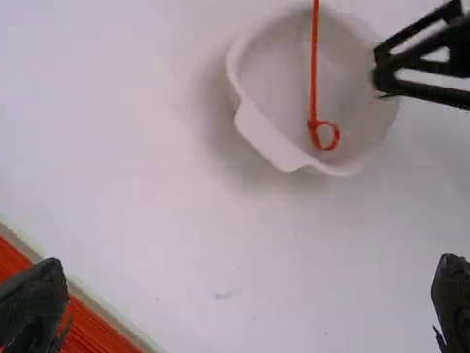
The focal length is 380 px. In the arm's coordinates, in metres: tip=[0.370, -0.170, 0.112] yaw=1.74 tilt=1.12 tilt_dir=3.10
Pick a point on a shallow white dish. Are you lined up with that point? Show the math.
Shallow white dish: pixel (267, 66)
Spot straight below the gripper: (144, 345)
Gap right in the picture ≈ 0.080 m
Gap up in the picture ≈ 0.241 m
Picture right, in the arm's axes = (cos(yaw), sin(yaw)) = (cos(1.74), sin(1.74)) = (-0.168, 0.986)
Picture up, in the arm's axes = (-sin(yaw), cos(yaw)) = (-0.986, -0.168)
Move = gap right * picture right + gap up * picture up = 0.080 * (-0.168, 0.986) + 0.241 * (-0.986, -0.168) = (-0.251, 0.038) m
Goal = tip + move = (0.370, -0.170) + (-0.251, 0.038) = (0.119, -0.132) m
Length of the move = sqrt((-0.251)^2 + 0.038^2) = 0.254 m
Lined up (within 0.02 m)? 0.254 >= 0.02, so no
